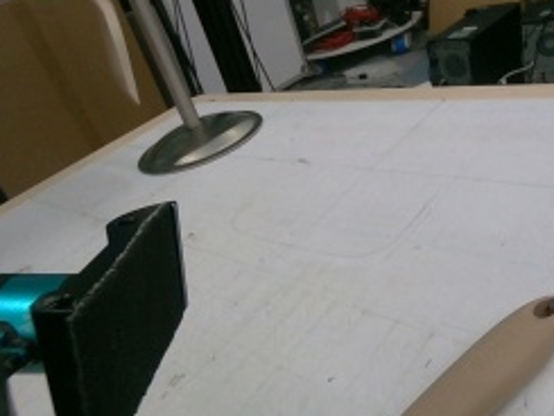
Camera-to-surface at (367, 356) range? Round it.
About 23 centimeters
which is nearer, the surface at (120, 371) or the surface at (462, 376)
The surface at (120, 371)
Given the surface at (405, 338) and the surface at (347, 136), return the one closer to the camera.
The surface at (405, 338)
